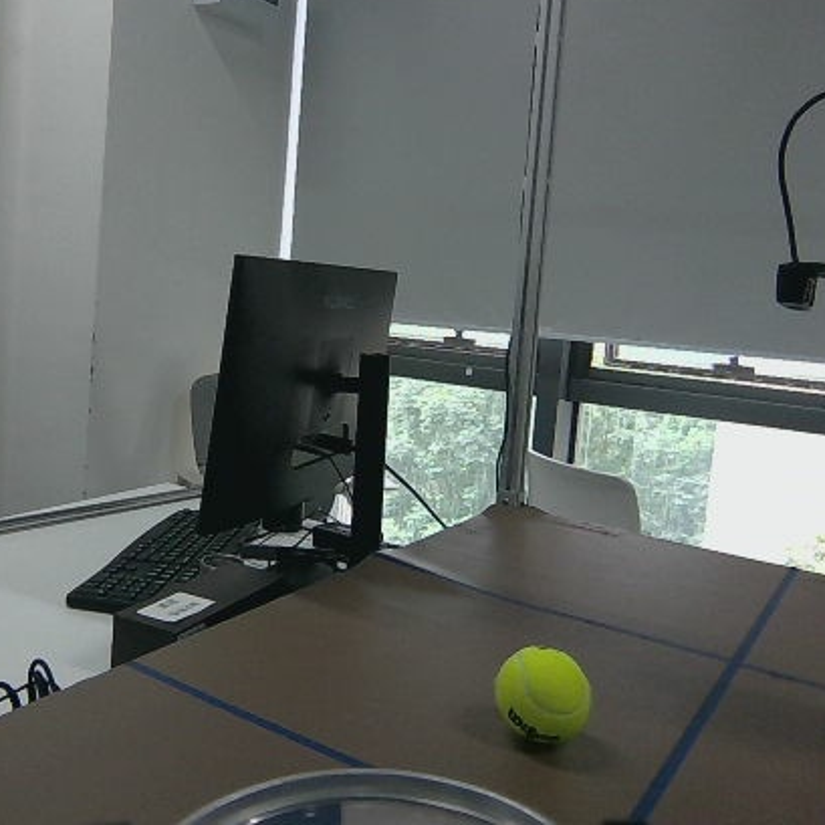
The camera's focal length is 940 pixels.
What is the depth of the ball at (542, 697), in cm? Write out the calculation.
Actual span ≈ 6.7 cm
Opposite edges: (542, 646), (542, 743)
Apparent span = 743 − 646 = 97 px
Depth = focal length × actual span / apparent span = 940 × 6.7 / 97 = 64.9 cm
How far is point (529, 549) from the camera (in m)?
1.19
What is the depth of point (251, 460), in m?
1.10
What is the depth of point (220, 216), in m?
2.78
